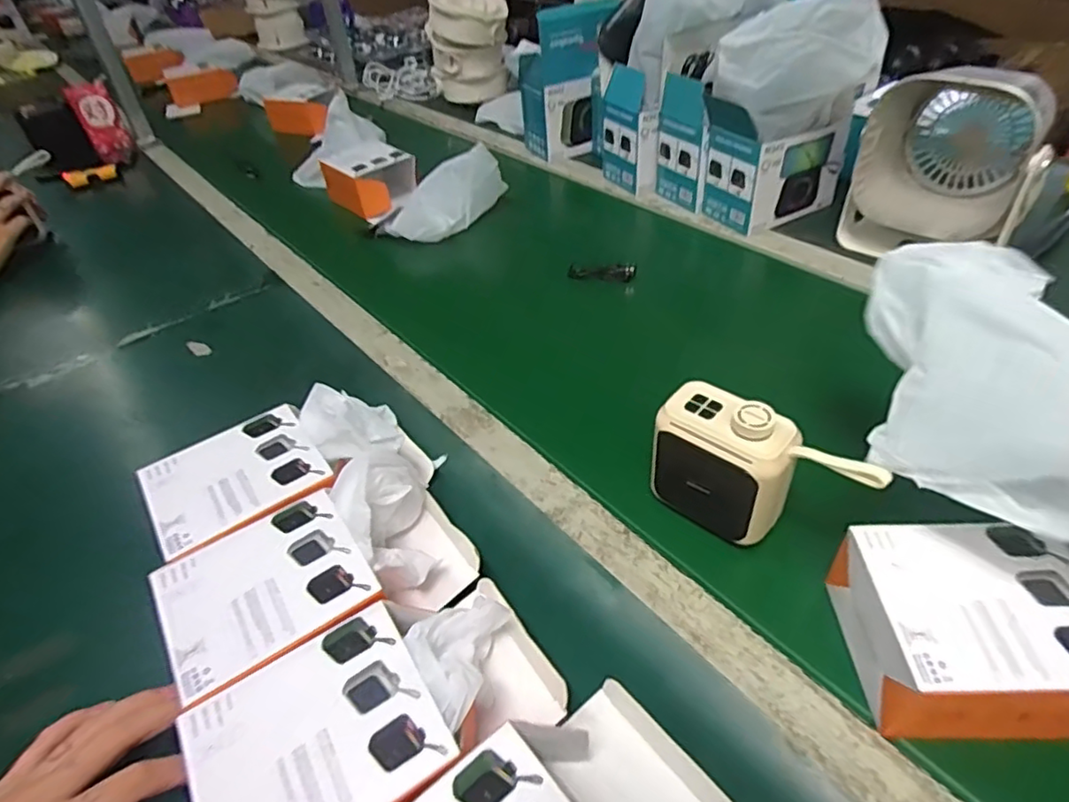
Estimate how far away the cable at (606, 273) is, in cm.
69.5
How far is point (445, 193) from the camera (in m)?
0.751
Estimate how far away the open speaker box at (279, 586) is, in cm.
38.2
